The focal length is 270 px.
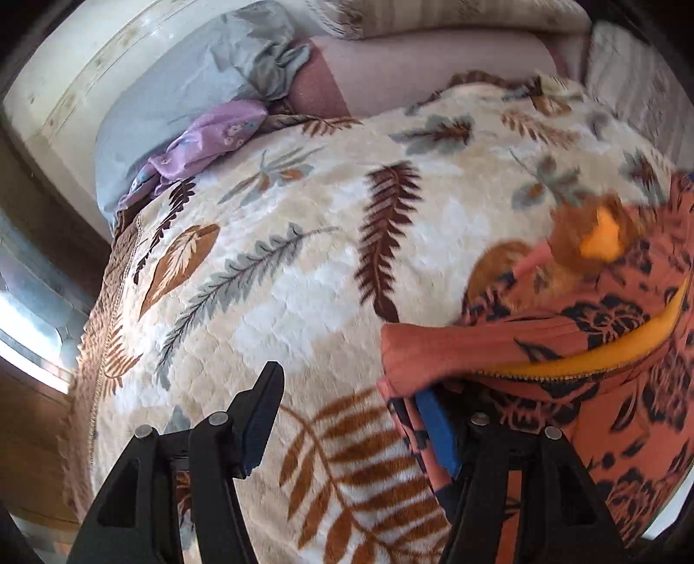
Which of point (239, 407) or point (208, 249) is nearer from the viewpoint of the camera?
point (239, 407)

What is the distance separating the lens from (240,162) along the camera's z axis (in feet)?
1.303

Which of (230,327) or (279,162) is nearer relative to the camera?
(230,327)

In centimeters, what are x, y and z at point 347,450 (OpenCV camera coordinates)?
(0.1, 9.2, 14.2)

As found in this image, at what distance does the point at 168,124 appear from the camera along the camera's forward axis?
0.372 metres

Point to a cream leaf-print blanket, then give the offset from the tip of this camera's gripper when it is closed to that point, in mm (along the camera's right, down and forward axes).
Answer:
(304, 269), offset (-38, -60, 108)

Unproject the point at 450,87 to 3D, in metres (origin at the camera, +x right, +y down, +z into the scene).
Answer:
(0.217, -0.436, 0.393)

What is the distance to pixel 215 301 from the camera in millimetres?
247

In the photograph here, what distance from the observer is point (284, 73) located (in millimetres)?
375

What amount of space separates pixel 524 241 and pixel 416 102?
419 millimetres

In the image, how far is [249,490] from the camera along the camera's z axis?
0.450 feet

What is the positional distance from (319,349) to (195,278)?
7.62 inches

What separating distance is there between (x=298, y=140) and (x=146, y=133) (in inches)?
14.65

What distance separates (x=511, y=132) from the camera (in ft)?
0.945

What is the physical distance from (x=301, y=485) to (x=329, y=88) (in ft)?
1.916

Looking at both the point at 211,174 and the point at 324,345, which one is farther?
the point at 211,174

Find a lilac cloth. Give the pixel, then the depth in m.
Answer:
(208, 139), 0.345 m

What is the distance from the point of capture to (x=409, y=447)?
0.439ft

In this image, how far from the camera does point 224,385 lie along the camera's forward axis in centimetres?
19.2
